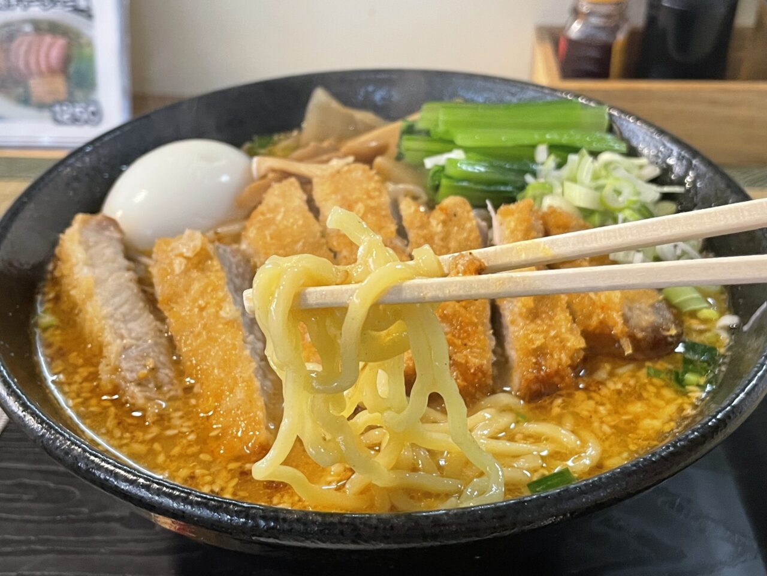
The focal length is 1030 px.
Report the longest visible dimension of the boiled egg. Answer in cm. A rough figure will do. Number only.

5

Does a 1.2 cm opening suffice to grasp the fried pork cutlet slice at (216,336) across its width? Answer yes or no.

No.

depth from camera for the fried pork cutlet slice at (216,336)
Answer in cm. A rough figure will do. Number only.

31

